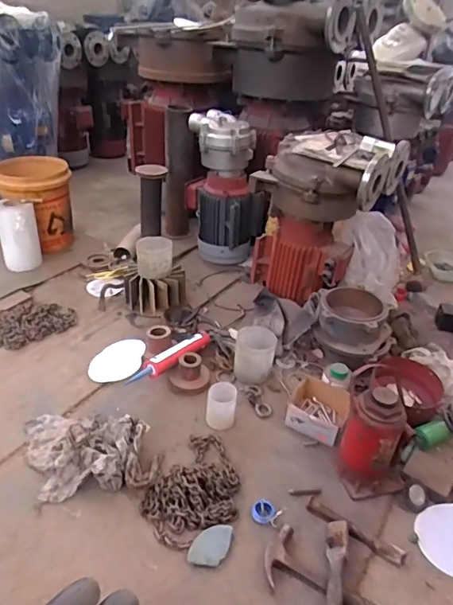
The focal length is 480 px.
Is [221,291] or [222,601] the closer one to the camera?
[222,601]

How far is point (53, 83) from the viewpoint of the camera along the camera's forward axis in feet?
8.405

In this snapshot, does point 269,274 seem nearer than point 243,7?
Yes

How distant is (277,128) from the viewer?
2135mm

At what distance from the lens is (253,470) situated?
3.873 feet

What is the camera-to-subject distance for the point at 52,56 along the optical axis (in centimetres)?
250.0

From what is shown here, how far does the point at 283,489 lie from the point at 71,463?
0.506 meters

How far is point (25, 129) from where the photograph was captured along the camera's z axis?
250.3 centimetres

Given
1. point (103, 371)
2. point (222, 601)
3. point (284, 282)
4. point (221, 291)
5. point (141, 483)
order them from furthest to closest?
point (221, 291) → point (284, 282) → point (103, 371) → point (141, 483) → point (222, 601)

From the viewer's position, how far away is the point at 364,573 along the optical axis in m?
1.002

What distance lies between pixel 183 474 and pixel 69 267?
3.922ft

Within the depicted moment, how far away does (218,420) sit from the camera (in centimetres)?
128.4

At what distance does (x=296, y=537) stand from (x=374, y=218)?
1.107 meters

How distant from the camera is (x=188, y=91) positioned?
7.928ft

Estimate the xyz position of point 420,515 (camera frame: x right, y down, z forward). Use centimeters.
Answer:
(44.9, 49.1, 110.1)

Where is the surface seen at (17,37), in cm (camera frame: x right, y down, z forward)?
(-100.1, -126.6, 227.5)

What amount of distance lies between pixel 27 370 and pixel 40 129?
5.365ft

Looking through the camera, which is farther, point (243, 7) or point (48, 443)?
point (243, 7)

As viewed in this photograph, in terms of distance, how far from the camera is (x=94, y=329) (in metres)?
1.621

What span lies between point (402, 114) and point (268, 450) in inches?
80.80

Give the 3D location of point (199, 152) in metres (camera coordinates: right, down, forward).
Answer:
(-0.110, -0.617, 1.962)

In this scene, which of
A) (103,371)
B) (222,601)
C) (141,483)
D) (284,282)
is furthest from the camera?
(284,282)

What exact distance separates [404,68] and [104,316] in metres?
1.949
